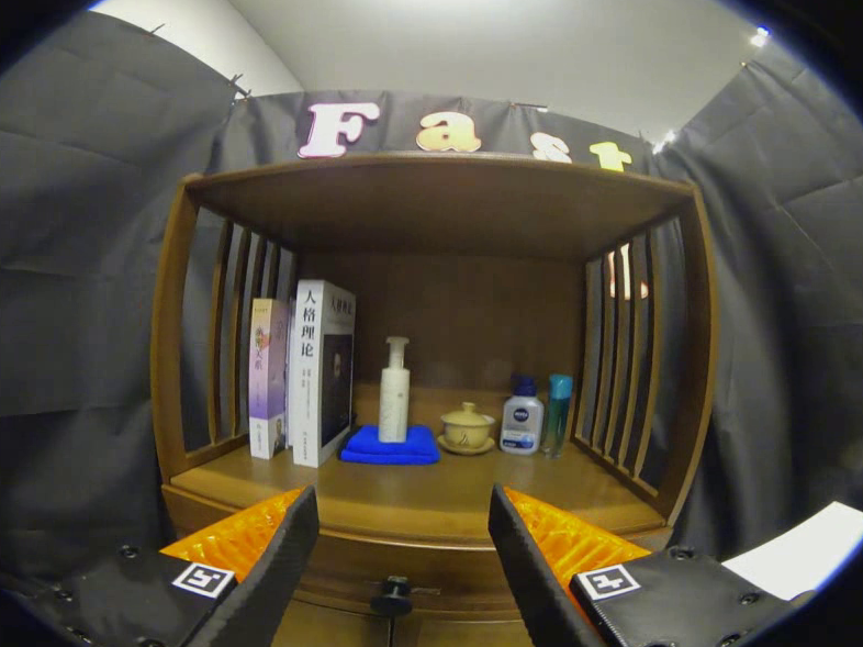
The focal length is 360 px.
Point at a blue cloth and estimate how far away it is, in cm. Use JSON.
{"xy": [368, 452], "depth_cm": 46.2}
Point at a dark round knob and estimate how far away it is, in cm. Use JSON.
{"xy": [392, 605], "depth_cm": 24.0}
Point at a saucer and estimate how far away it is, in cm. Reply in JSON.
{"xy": [466, 452], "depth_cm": 50.1}
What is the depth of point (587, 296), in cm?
56.0
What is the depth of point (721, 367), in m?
0.737
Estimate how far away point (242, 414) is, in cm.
47.8
